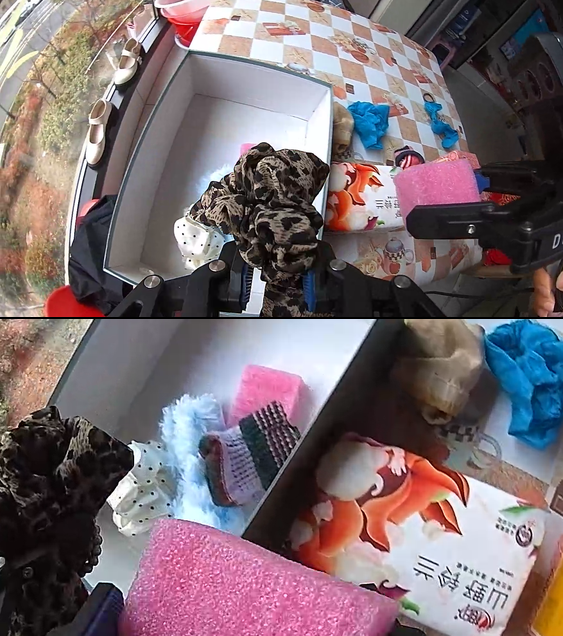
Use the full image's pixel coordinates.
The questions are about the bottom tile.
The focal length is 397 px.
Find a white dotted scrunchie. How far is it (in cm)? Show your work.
Position in the image: (145, 490)
Edges: (129, 536), (164, 445)
Apparent size = √((164 - 129)² + (536 - 445)²) = 97 px
Real size ≈ 8.1 cm
Distance from the camera = focal length · real size / apparent size = 397 · 8.1 / 97 = 33.2 cm
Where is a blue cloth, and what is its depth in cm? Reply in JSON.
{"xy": [539, 374], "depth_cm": 19.6}
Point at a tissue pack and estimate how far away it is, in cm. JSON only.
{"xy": [417, 542], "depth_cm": 20.7}
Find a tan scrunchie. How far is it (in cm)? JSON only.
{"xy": [444, 361], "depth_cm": 22.3}
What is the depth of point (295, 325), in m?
0.32
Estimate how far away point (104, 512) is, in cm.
38.6
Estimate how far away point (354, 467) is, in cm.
22.8
